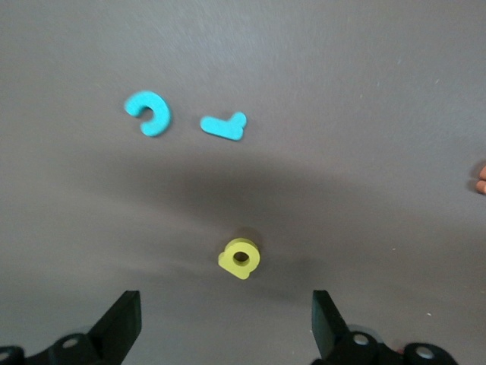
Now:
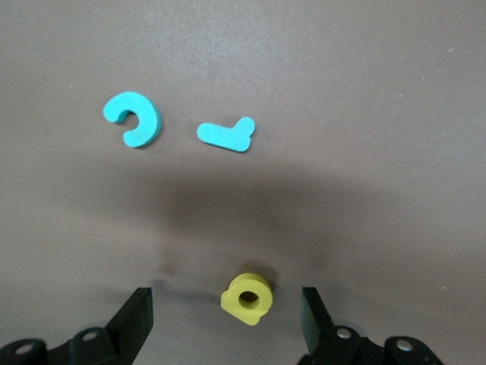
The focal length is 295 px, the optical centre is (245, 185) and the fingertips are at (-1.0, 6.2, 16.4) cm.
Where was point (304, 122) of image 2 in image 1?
[286, 117]
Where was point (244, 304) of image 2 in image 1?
[237, 262]
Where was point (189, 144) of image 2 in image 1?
[193, 133]
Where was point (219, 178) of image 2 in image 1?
[217, 161]
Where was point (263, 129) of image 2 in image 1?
[253, 122]
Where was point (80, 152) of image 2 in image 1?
[104, 140]
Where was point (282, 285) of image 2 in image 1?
[269, 248]
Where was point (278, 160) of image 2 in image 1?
[264, 147]
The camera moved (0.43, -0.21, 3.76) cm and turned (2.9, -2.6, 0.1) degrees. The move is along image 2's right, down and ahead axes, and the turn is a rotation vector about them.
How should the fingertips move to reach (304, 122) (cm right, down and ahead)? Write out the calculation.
Match in image 1: (286, 117)
Lens distortion: small
Corrected for the turn = (286, 117) rotated by (-2.9, 2.6, -0.1) degrees = (299, 132)
Disparity in y = 132 - 122 = 10 px
Pixels from centre = 132 - 185 = -53 px
Depth = (focal length * move down - pixels from centre * move ahead) / disparity = (295 * (-0.21) - (-53) * 3.76) / 10 = (-61.95 - (-199.28)) / 10 = 137.33 / 10 = 13.7 cm
Right of the camera = (x - centre x) * depth / focal length = (304 - 245) * 13.7 / 295 = 2.7 cm
Down from the camera = (y - centre y) * depth / focal length = (122 - 185) * 13.7 / 295 = -2.9 cm
Offset = (right, down, depth) - fingertips = (2.7, -2.9, 13.7) - (-1.0, 6.2, 16.4) = (3.7, -9.1, -2.7) cm
Is that point where the fingertips would close? no
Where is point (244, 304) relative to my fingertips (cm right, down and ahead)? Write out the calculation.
Match in image 1: (237, 262)
Lens distortion: small
Corrected for the turn = (237, 262) rotated by (-2.9, 2.6, -0.1) degrees = (251, 278)
Disparity in y = 278 - 304 = -26 px
Pixels from centre = 278 - 185 = 93 px
Depth = (focal length * move down - pixels from centre * move ahead) / disparity = (295 * (-0.21) - 93 * 3.76) / (-26) = (-61.95 - 349.68) / (-26) = -411.63 / (-26) = 15.8 cm
Right of the camera = (x - centre x) * depth / focal length = (244 - 245) * 15.8 / 295 = -0.1 cm
Down from the camera = (y - centre y) * depth / focal length = (304 - 185) * 15.8 / 295 = 6.4 cm
Offset = (right, down, depth) - fingertips = (-0.1, 6.4, 15.8) - (-1.0, 6.2, 16.4) = (0.9, 0.2, -0.6) cm
Is that point where the fingertips would close? yes
